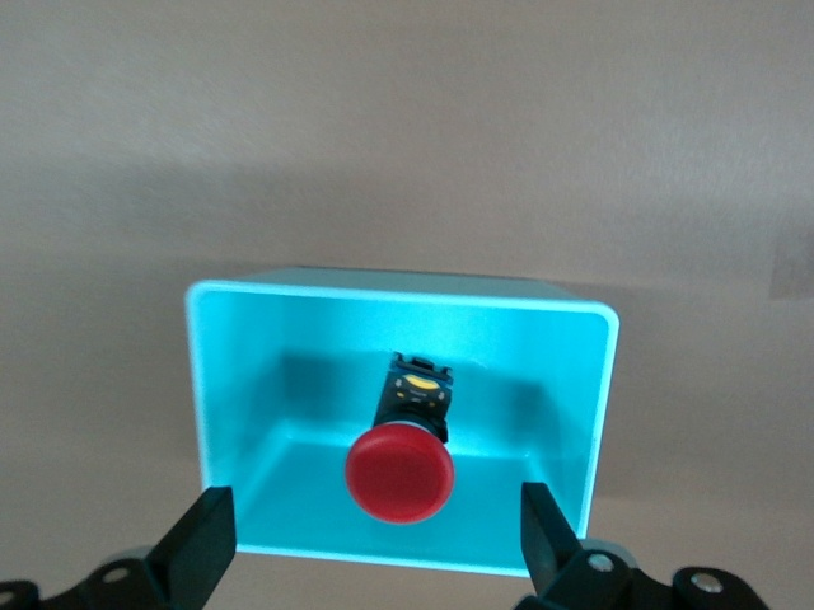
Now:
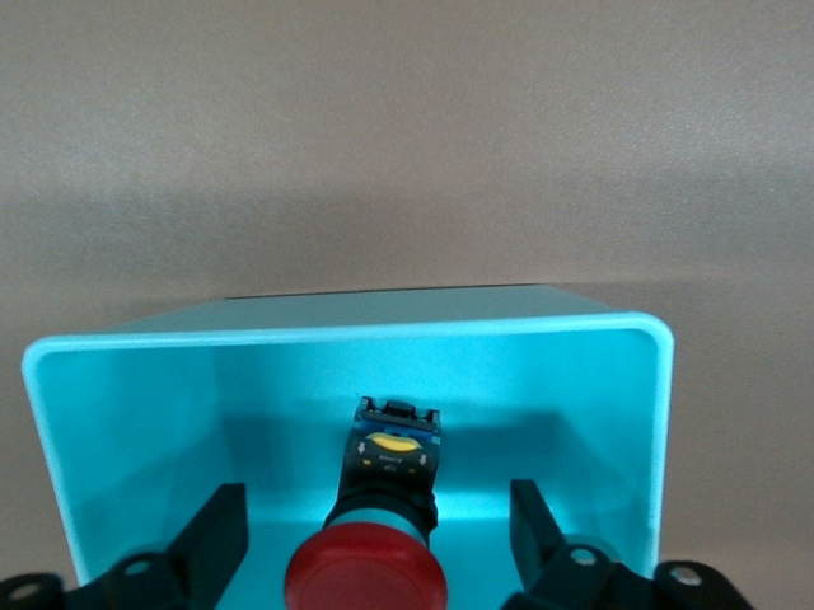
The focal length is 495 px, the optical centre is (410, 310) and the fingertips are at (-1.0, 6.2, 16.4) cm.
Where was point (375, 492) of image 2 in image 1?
[407, 412]
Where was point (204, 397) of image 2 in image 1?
[274, 339]
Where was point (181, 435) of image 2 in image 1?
[257, 366]
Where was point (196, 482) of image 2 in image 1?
[263, 405]
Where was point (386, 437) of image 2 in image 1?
[415, 378]
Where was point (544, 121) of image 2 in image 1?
[554, 157]
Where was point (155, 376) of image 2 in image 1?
[251, 317]
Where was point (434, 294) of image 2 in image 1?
[458, 278]
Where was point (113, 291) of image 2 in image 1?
[212, 253]
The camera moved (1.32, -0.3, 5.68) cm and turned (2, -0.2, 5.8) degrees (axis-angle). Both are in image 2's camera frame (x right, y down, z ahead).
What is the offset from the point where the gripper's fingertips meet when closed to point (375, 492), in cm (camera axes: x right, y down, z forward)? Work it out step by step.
In image 1: (407, 412)
Lens distortion: small
Without the rotation = (407, 412) rotated by (-2, 0.2, -5.8) degrees = (420, 430)
Parallax in y = 430 - 492 = -62 px
Pixels from centre = 430 - 310 = 120 px
Depth = (focal length × move down - pixels from centre × move ahead) / parallax = (495 × (-0.3) - 120 × 5.68) / (-62) = (-148.5 - 681.6) / (-62) = -830.1 / (-62) = 13.4 cm
Right of the camera = (x - centre x) × depth / focal length = (375 - 410) × 13.4 / 495 = -0.9 cm
Down from the camera = (y - centre y) × depth / focal length = (492 - 310) × 13.4 / 495 = 4.9 cm
Offset = (right, down, depth) - fingertips = (-0.9, 4.9, 13.4) - (-1.0, 6.2, 16.4) = (0.1, -1.3, -3.0) cm
Between the fingers? maybe
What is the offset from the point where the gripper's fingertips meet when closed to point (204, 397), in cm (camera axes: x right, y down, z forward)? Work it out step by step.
In image 1: (274, 339)
Lens distortion: small
Without the rotation = (274, 339) rotated by (-2, 0.2, -5.8) degrees = (280, 370)
Parallax in x = 280 - 204 = 76 px
Pixels from centre = 280 - 410 = -130 px
Depth = (focal length × move right - pixels from centre × move ahead) / parallax = (495 × 1.32 - (-130) × 5.68) / 76 = (653.4 - (-738.4)) / 76 = 1391.8 / 76 = 18.3 cm
Right of the camera = (x - centre x) × depth / focal length = (204 - 410) × 18.3 / 495 = -7.6 cm
Down from the camera = (y - centre y) × depth / focal length = (397 - 310) × 18.3 / 495 = 3.2 cm
Offset = (right, down, depth) - fingertips = (-7.6, 3.2, 18.3) - (-1.0, 6.2, 16.4) = (-6.6, -3.0, 1.9) cm
Between the fingers? no
